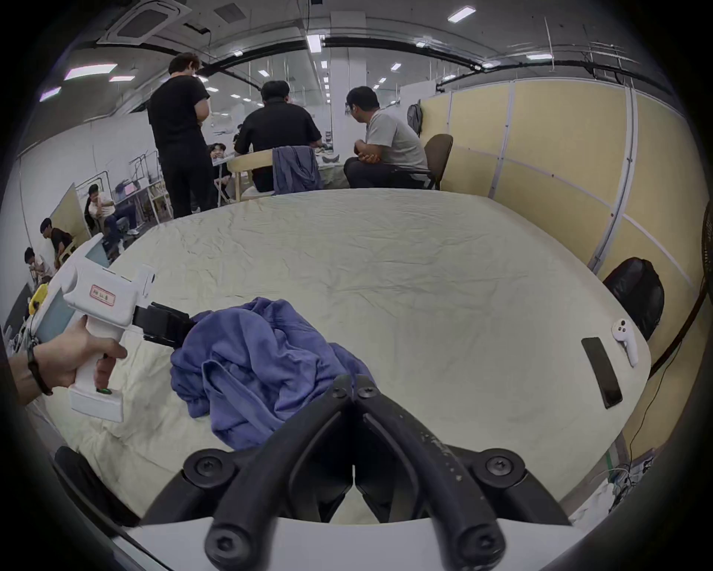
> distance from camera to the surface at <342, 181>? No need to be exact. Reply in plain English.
It's roughly 1.78 m from the lens.
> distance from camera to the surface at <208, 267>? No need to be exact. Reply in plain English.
It's roughly 0.46 m from the lens.
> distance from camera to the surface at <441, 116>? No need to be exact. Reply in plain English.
It's roughly 1.80 m from the lens.
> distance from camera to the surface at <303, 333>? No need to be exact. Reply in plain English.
It's roughly 0.22 m from the lens.
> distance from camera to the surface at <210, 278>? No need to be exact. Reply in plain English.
It's roughly 0.42 m from the lens.
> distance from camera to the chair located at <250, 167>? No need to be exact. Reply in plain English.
It's roughly 0.95 m from the lens.
